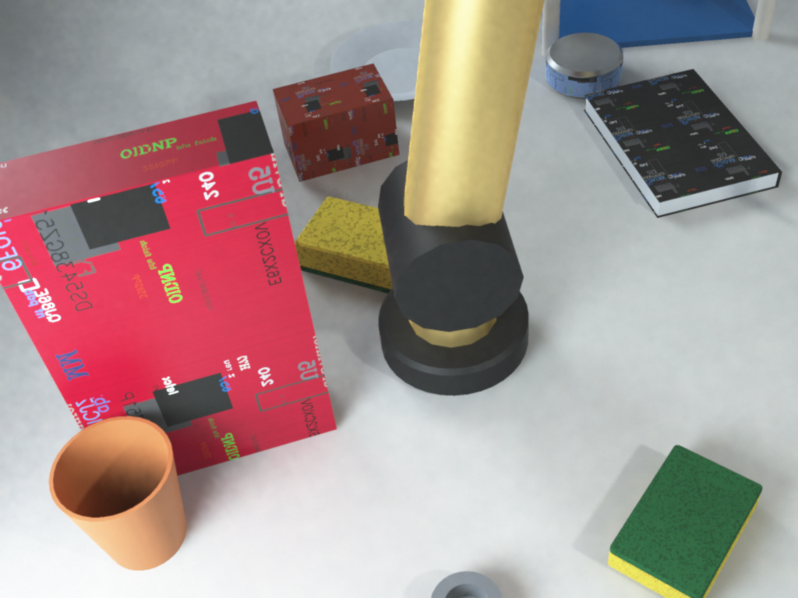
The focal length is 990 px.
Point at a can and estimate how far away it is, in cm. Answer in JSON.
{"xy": [584, 64], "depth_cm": 108.6}
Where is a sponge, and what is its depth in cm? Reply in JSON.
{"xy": [684, 525], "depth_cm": 70.7}
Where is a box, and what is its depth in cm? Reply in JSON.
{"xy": [337, 121], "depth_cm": 100.7}
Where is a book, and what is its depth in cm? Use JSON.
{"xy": [679, 143], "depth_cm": 100.2}
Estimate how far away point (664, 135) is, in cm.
101.3
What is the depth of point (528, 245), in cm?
95.1
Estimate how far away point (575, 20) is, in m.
1.20
